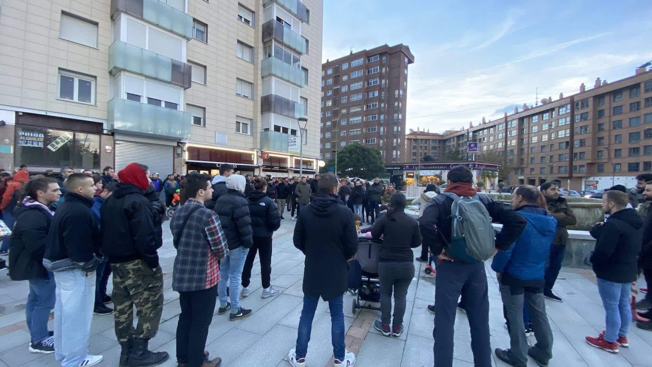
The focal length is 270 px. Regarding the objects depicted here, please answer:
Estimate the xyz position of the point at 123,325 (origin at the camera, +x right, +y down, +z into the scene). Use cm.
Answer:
(-205, 144, 271)

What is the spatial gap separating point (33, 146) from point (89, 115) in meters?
2.52

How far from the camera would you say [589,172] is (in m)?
52.2

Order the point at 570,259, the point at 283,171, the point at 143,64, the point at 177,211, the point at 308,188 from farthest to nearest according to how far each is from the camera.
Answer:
1. the point at 283,171
2. the point at 143,64
3. the point at 308,188
4. the point at 570,259
5. the point at 177,211

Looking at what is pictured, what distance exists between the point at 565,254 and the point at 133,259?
8371mm

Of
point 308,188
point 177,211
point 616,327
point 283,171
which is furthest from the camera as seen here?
point 283,171

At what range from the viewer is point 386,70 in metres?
59.9

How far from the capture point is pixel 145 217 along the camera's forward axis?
102 inches

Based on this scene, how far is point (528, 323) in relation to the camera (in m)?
3.50

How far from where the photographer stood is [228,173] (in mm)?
5293

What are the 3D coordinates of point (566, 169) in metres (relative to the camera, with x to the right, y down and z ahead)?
(50.39, -2.98, 56.06)

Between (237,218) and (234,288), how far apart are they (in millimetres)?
999

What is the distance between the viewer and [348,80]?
62.8 m

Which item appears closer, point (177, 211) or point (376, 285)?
point (177, 211)

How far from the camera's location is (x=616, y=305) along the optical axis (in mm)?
3096

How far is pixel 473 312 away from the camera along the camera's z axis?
8.31 feet

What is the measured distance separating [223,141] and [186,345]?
721 inches

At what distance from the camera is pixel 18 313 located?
372cm

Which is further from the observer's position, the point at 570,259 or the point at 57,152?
the point at 57,152

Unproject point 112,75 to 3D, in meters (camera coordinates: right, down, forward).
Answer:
(-11.14, -5.62, 13.96)

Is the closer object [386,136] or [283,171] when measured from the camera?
[283,171]

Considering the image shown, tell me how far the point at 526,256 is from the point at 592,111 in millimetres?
69998

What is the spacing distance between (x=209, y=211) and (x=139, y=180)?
0.82 m
